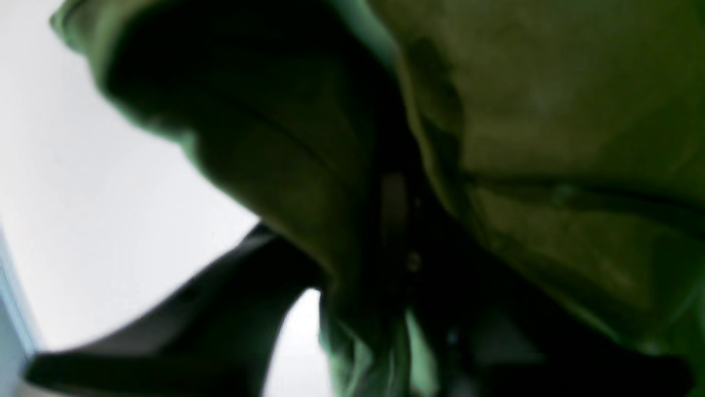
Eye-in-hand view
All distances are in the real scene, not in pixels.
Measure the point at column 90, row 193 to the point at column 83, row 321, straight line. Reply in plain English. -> The distance is about 18.0 cm.
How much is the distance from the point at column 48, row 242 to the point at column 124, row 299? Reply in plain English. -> They're about 10.3 cm apart.
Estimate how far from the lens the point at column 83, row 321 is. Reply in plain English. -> About 31.1 cm.
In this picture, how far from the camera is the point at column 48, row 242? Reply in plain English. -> The point at column 48, row 242 sits about 27.9 cm away.
